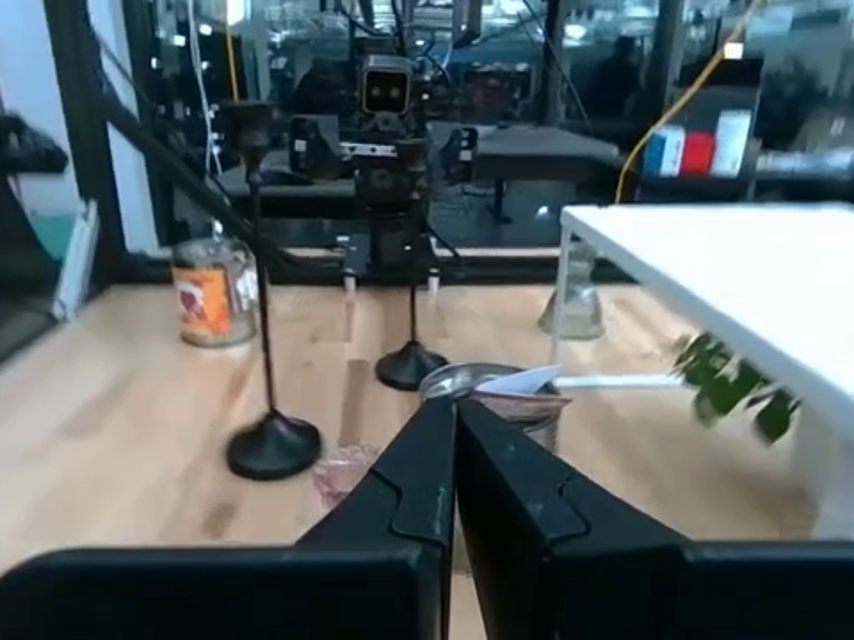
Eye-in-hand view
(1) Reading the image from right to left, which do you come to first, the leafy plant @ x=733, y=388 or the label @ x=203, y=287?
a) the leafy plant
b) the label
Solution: a
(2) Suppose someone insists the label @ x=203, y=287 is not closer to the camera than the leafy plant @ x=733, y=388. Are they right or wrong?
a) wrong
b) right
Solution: b
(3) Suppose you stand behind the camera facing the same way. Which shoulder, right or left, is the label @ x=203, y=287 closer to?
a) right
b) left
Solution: b
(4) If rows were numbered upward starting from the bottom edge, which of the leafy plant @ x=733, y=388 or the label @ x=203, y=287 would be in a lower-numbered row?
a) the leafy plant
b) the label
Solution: a
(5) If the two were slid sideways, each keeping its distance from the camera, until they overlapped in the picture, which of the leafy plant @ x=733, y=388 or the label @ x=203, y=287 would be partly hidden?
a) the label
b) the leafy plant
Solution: a
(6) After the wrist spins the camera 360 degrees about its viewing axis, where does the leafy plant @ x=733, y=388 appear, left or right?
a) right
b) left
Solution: a
